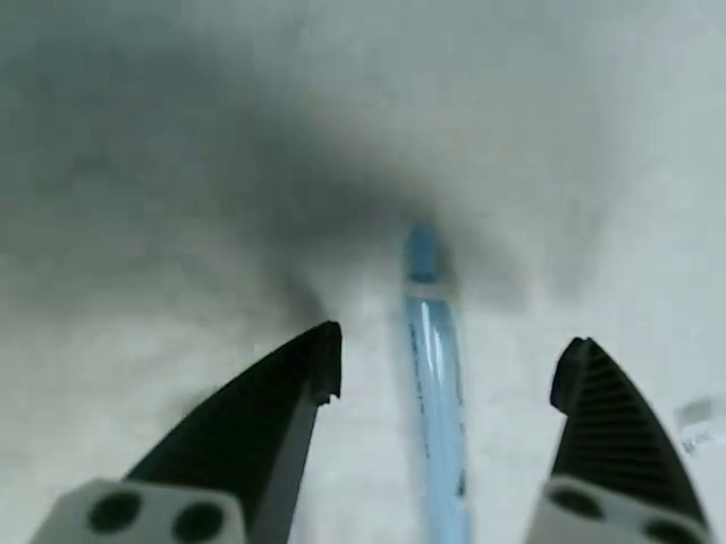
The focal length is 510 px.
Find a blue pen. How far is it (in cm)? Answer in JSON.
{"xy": [435, 373], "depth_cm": 15.2}
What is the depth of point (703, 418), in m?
0.180
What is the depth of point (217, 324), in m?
0.138
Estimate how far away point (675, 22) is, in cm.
12.8
